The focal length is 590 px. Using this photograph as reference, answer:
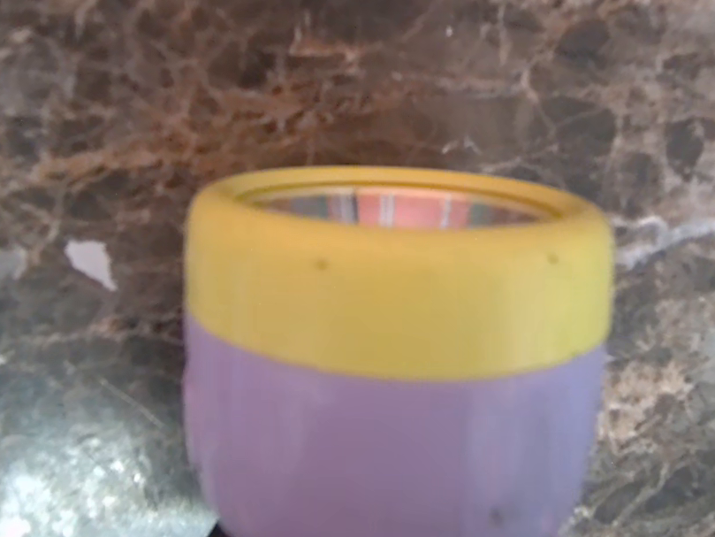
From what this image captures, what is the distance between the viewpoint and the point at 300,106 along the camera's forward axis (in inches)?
3.40

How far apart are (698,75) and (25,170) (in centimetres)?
10.6

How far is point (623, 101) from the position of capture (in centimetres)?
9.5

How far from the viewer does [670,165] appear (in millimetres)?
101

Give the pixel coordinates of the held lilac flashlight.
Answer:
(391,433)

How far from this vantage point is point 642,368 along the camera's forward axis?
114 millimetres

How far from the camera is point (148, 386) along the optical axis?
9.7 centimetres

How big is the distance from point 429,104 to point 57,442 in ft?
0.25

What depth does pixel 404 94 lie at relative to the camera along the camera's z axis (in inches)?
3.48

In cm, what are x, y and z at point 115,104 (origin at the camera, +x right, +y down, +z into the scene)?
(-3.4, -2.2, 8.2)

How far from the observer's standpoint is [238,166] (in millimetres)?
88

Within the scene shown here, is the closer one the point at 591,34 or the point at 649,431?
the point at 591,34

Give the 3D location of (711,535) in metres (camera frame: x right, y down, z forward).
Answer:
(0.076, 0.052, 0.132)

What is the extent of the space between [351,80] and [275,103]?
0.01 metres

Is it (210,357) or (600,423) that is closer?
(210,357)

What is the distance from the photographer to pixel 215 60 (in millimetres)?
82

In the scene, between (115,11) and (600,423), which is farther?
(600,423)
